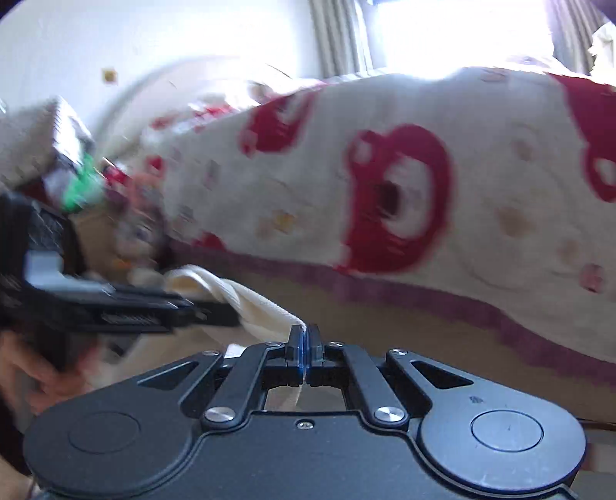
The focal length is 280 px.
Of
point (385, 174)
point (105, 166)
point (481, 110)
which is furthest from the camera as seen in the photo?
point (105, 166)

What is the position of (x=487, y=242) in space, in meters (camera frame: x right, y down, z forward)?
(0.255, -0.032, 0.338)

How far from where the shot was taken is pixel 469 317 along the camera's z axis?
0.389 meters

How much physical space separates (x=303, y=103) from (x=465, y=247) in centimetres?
39.1

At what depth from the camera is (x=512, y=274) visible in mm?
321

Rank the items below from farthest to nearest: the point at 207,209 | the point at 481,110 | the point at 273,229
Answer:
the point at 207,209 > the point at 273,229 > the point at 481,110

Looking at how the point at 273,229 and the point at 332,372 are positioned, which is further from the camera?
the point at 273,229

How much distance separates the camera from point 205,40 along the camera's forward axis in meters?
1.402

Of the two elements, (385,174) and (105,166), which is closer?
(385,174)

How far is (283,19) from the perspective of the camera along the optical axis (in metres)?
1.773

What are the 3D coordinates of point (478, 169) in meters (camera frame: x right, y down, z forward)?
(0.240, -0.130, 0.323)

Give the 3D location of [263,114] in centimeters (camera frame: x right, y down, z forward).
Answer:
(-8.4, -32.9, 56.7)

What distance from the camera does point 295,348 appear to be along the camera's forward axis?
10.0cm

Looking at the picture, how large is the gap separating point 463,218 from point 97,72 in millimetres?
1797

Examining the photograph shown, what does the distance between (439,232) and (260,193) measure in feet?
1.279

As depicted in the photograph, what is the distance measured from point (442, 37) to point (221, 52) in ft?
5.449

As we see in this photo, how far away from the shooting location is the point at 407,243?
41.6cm

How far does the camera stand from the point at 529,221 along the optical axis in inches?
11.22

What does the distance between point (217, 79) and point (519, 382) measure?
77.80 inches

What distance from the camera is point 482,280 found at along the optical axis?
35.7 centimetres

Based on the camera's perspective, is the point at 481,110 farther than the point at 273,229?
No

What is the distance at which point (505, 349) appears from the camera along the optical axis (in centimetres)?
36.6

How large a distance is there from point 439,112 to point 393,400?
414 mm
